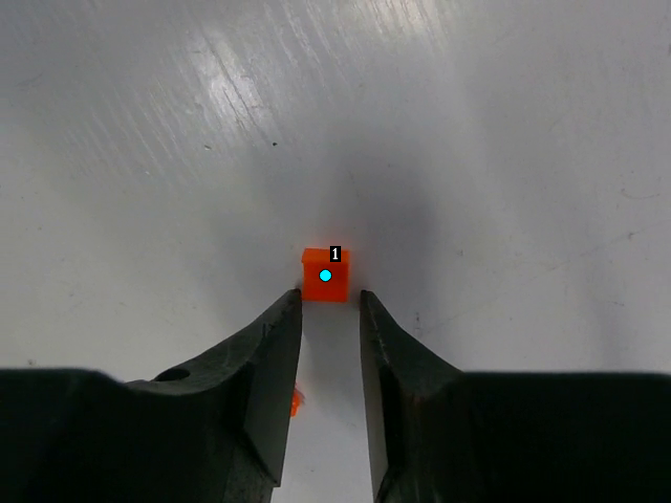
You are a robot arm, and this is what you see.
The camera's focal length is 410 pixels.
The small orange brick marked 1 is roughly 1.6 cm across.
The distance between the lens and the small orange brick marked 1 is 14.2 cm.
